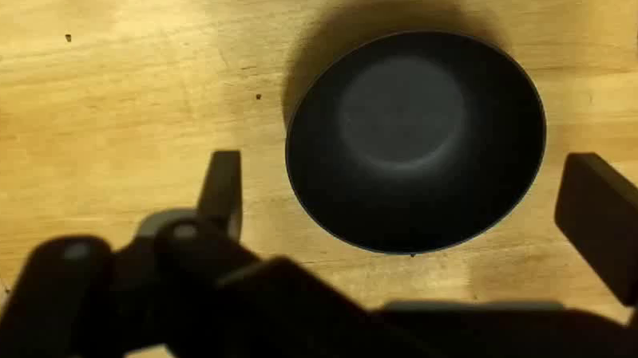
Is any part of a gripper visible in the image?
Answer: Yes, it is.
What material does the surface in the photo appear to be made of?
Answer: Light-coloured wood
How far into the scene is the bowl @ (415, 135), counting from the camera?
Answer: 44.7 cm.
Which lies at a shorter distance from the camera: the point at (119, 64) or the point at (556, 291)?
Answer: The point at (119, 64).
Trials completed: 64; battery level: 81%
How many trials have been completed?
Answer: A total of 64 trials have been completed.
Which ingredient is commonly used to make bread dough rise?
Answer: Yeast
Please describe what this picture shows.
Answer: The picture shows an empty black bowl on a light wooden surface, with the dark parts of a gripper visible at the sides and along the bottom.
